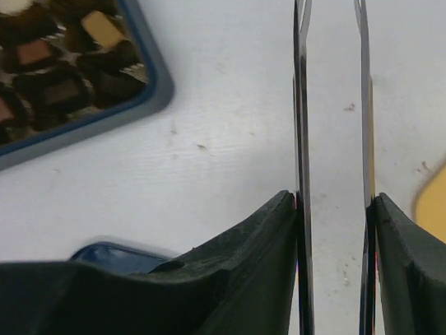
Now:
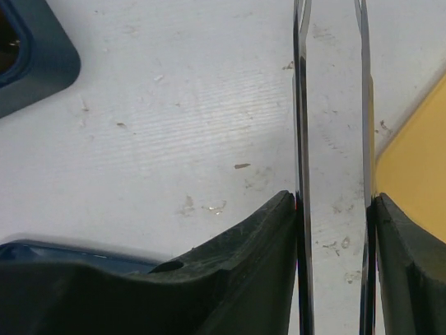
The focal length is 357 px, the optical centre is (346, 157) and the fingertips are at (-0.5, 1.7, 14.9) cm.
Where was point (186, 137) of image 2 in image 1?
[256, 162]
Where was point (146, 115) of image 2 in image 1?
[223, 140]
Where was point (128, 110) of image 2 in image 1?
[209, 135]
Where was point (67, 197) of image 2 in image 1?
[147, 207]
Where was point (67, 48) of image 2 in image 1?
[168, 78]
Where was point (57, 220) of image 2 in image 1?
[135, 226]
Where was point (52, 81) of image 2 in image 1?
[153, 105]
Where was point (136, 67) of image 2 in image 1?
[220, 98]
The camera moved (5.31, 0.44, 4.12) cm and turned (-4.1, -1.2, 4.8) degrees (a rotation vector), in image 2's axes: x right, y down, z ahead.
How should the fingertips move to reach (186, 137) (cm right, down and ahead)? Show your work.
Same point in image 1: (256, 162)
Lens distortion: small
Corrected for the turn = (256, 162) rotated by (4.1, 1.2, -4.8) degrees = (263, 144)
Parallax in x = 263 − 186 = 77 px
Pixels from centre = 263 − 346 = -83 px
Depth = (focal length × move right − pixels from centre × move ahead) / parallax = (357 × 5.31 − (-83) × 4.12) / 77 = (1895.67 − (-341.96)) / 77 = 2237.63 / 77 = 29.1 cm
Right of the camera = (x − centre x) × depth / focal length = (186 − 346) × 29.1 / 357 = -13.0 cm
Down from the camera = (y − centre y) × depth / focal length = (137 − 157) × 29.1 / 357 = -1.6 cm
Offset = (right, down, depth) − fingertips = (-13.0, -1.6, 29.1) − (-0.5, 1.7, 14.9) = (-12.5, -3.3, 14.2) cm
Between the fingers? no
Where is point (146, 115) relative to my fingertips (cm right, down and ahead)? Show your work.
Same point in image 1: (223, 140)
Lens distortion: small
Corrected for the turn = (223, 140) rotated by (4.1, 1.2, -4.8) degrees = (229, 125)
Parallax in x = 229 − 146 = 83 px
Pixels from centre = 229 − 346 = -117 px
Depth = (focal length × move right − pixels from centre × move ahead) / parallax = (357 × 5.31 − (-117) × 4.12) / 83 = (1895.67 − (-482.04)) / 83 = 2377.71 / 83 = 28.6 cm
Right of the camera = (x − centre x) × depth / focal length = (146 − 346) × 28.6 / 357 = -16.0 cm
Down from the camera = (y − centre y) × depth / focal length = (115 − 157) × 28.6 / 357 = -3.4 cm
Offset = (right, down, depth) − fingertips = (-16.0, -3.4, 28.6) − (-0.5, 1.7, 14.9) = (-15.5, -5.1, 13.7) cm
Between the fingers? no
